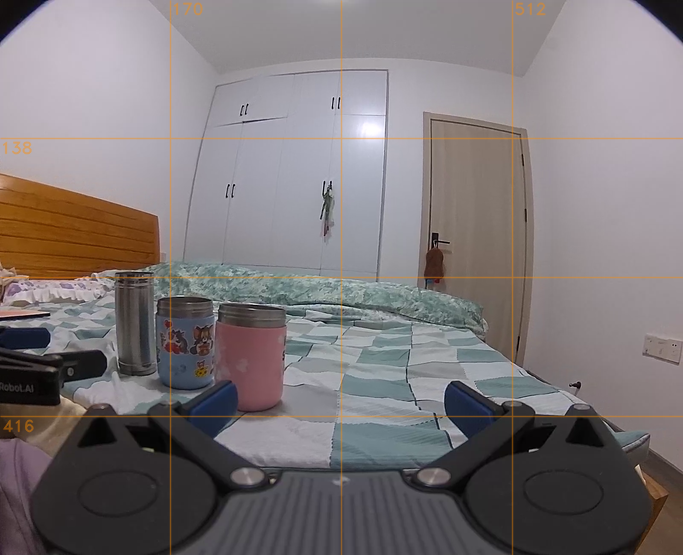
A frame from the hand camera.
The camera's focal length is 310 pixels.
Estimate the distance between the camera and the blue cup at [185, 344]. 0.35 m
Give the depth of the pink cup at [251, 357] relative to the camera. 0.32 m
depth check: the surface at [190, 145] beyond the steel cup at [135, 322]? yes
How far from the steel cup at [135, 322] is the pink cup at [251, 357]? 0.21 m
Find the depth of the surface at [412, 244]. 2.31 m
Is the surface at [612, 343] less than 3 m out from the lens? yes
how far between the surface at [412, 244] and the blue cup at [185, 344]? 2.16 m
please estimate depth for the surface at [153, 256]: 2.09 m
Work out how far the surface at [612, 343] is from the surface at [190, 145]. 3.50 m
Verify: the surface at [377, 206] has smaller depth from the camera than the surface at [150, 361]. no
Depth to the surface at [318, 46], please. 2.17 m
